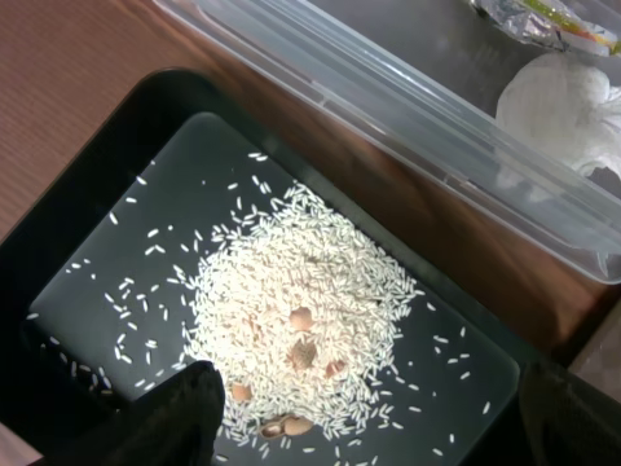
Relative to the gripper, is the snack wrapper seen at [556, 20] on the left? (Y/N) N
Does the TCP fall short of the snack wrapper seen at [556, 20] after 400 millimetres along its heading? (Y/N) N
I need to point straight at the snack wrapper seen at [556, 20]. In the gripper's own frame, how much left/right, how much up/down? right by 99 millimetres / up by 77 millimetres
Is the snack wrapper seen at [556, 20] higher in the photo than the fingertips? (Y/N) Y
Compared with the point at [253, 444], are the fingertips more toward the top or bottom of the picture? top
